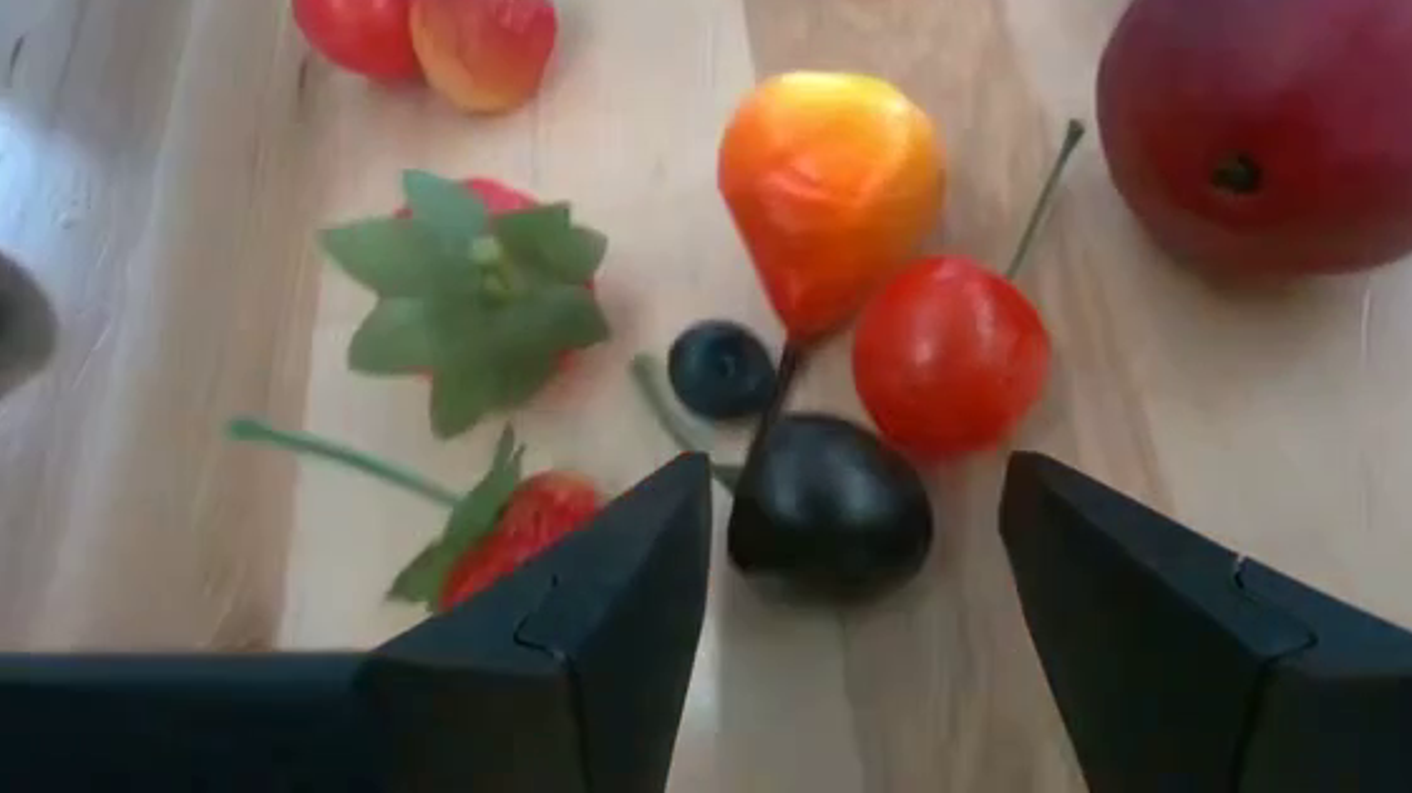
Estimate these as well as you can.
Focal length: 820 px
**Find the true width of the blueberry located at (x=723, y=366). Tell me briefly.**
roughly 1.6 centimetres

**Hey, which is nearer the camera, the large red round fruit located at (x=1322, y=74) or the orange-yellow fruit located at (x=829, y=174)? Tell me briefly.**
the large red round fruit

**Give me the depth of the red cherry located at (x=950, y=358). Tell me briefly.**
10.2 centimetres from the camera.

